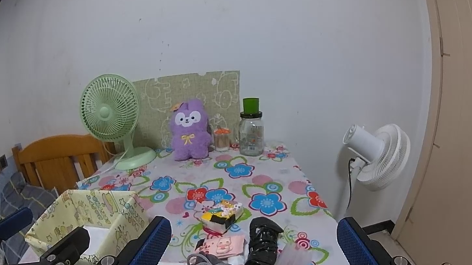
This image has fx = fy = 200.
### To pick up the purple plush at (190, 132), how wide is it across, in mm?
132 millimetres

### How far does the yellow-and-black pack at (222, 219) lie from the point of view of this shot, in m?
0.348 metres

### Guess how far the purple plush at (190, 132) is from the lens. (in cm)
63.6 centimetres

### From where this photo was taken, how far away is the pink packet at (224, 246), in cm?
28.9 centimetres

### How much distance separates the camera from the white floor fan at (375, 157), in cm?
67.3 centimetres

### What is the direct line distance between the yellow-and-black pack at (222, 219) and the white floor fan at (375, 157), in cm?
63.2 centimetres

